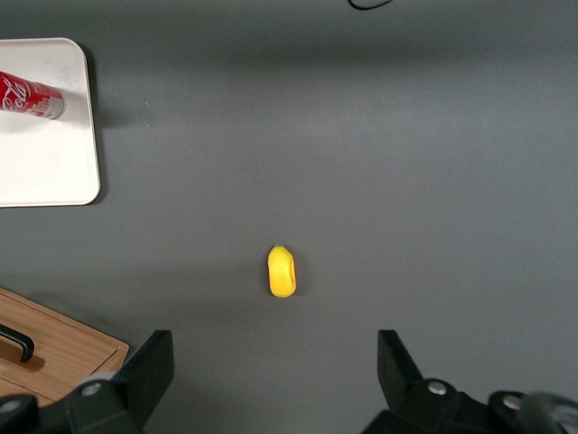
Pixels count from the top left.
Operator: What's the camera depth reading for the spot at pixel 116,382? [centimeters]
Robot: 10.5cm
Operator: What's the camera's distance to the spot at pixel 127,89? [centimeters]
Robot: 56.4cm
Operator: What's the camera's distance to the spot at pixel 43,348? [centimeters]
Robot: 54.4cm
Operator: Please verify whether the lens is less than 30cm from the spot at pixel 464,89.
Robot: no
